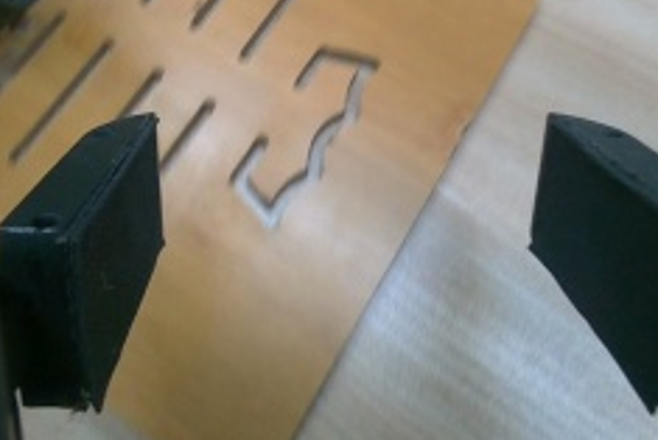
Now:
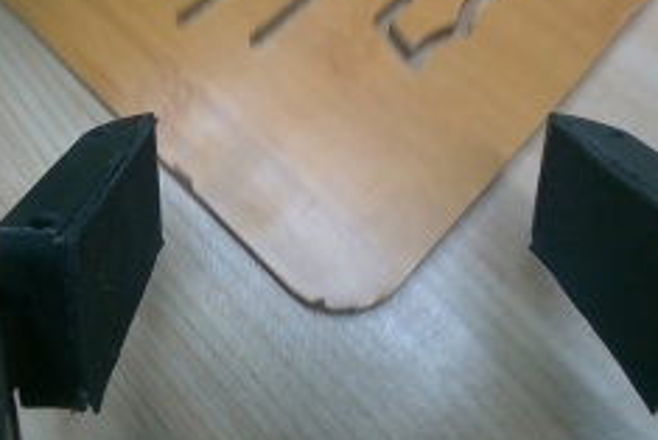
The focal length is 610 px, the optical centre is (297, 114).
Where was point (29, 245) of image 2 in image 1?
on the gripper
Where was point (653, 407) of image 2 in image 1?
on the gripper
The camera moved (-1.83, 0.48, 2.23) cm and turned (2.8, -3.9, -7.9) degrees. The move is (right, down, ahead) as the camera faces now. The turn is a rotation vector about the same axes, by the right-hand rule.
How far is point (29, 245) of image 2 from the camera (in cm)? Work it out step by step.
In image 1: it moves with the camera, so can't triangulate
Estimated depth ≈ 6.3 cm
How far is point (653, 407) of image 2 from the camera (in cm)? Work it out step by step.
In image 1: it moves with the camera, so can't triangulate
Estimated depth ≈ 7.0 cm
